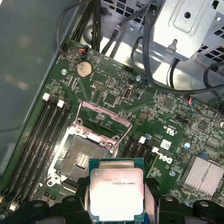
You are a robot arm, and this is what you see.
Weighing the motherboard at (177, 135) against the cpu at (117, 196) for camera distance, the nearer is the cpu.
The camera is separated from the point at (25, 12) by 14 cm.
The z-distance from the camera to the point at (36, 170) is 25 cm.
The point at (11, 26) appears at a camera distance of 13 cm.
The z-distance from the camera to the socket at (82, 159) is 25 cm.
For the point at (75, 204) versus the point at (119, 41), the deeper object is the point at (119, 41).
